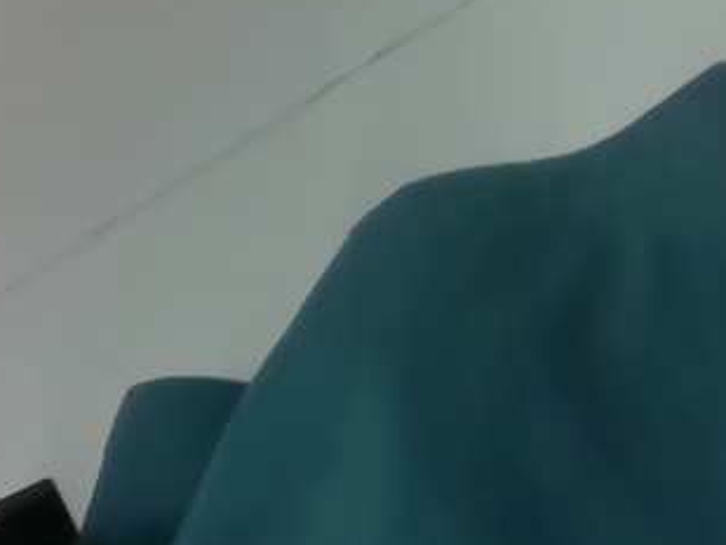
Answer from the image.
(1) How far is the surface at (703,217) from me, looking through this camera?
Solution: 0.276 m
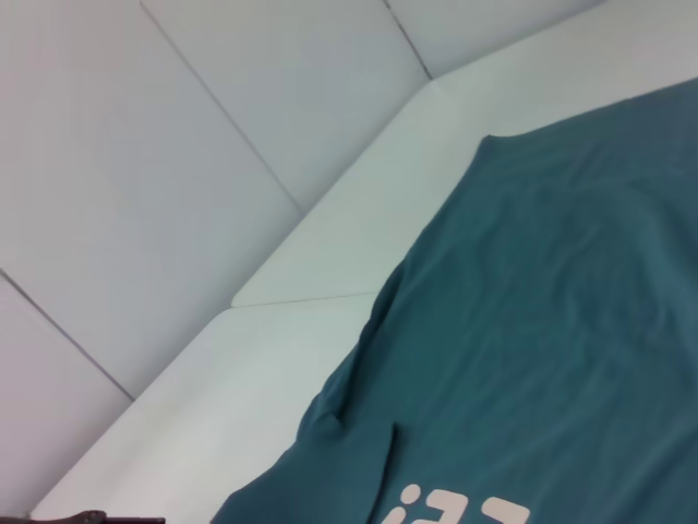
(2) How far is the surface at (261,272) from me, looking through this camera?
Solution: 0.955 m
